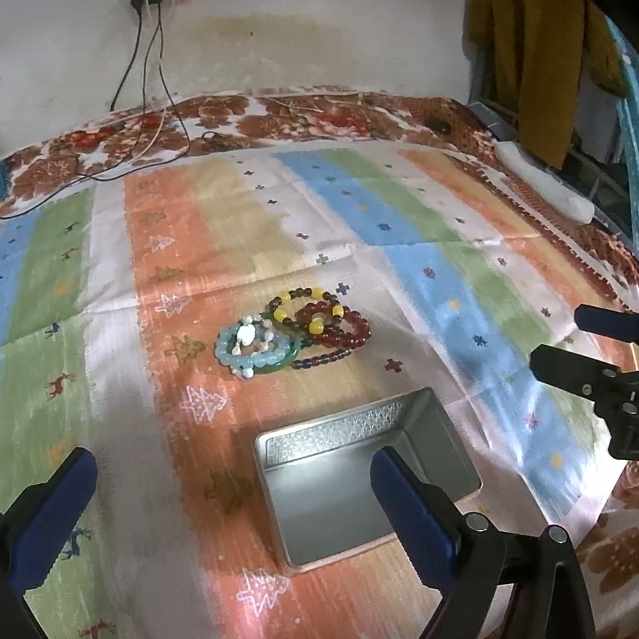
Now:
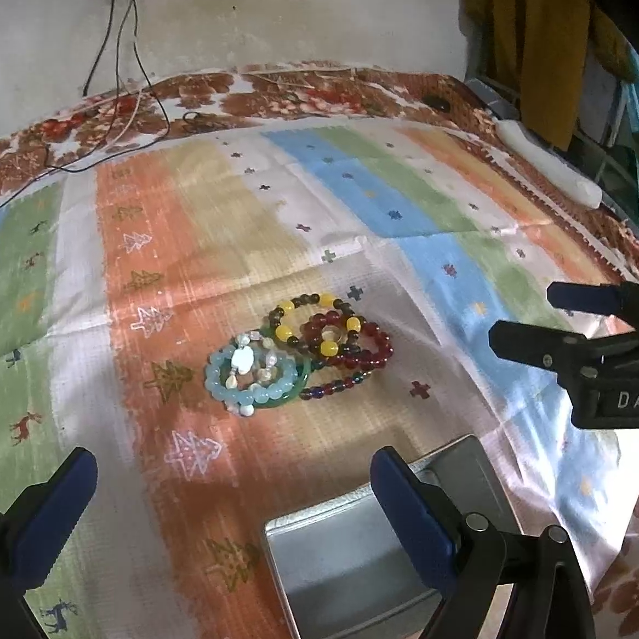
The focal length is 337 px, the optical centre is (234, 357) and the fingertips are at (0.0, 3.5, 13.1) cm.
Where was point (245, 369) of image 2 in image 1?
[248, 341]
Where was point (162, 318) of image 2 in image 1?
[182, 303]
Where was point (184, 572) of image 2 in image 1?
[189, 496]
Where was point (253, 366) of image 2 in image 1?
[254, 340]
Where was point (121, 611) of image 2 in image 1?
[130, 534]
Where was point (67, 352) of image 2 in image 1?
[100, 326]
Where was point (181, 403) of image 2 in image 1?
[195, 366]
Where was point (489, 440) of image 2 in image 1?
[453, 407]
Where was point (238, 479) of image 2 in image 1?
[238, 426]
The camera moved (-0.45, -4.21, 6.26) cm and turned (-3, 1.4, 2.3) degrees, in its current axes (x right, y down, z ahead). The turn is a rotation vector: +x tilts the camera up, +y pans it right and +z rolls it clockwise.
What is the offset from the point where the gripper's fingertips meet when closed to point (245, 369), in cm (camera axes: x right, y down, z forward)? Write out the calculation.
Match in image 1: (248, 341)
Lens distortion: small
Without the rotation = (248, 341) rotated by (3, -1.4, -2.3) degrees = (239, 323)
Parallax in y = 323 - 369 = -46 px
Pixels from centre = 323 - 357 = -34 px
Depth = (focal length · move down - pixels from centre · move ahead) / parallax = (337 · (-4.21) - (-34) · 6.26) / (-46) = (-1418.77 - (-212.84)) / (-46) = -1205.93 / (-46) = 26.2 cm
Right of the camera = (x - centre x) · depth / focal length = (245 - 234) · 26.2 / 337 = 0.9 cm
Down from the camera = (y - centre y) · depth / focal length = (369 - 357) · 26.2 / 337 = 0.9 cm
Offset = (right, down, depth) - fingertips = (0.9, 0.9, 26.2) - (0.0, 3.5, 13.1) = (0.9, -2.6, 13.1) cm
Would the fingertips close on that exact spot? no
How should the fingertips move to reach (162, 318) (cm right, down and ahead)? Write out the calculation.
Match in image 1: (182, 303)
Lens distortion: small
Without the rotation = (182, 303) rotated by (3, -1.4, -2.3) degrees = (170, 287)
Parallax in y = 287 - 318 = -31 px
Pixels from centre = 287 - 357 = -70 px
Depth = (focal length · move down - pixels from centre · move ahead) / parallax = (337 · (-4.21) - (-70) · 6.26) / (-31) = (-1418.77 - (-438.2)) / (-31) = -980.57 / (-31) = 31.6 cm
Right of the camera = (x - centre x) · depth / focal length = (162 - 234) · 31.6 / 337 = -6.8 cm
Down from the camera = (y - centre y) · depth / focal length = (318 - 357) · 31.6 / 337 = -3.7 cm
Offset = (right, down, depth) - fingertips = (-6.8, -3.7, 31.6) - (0.0, 3.5, 13.1) = (-6.8, -7.2, 18.5) cm
Would the fingertips close on that exact spot? no
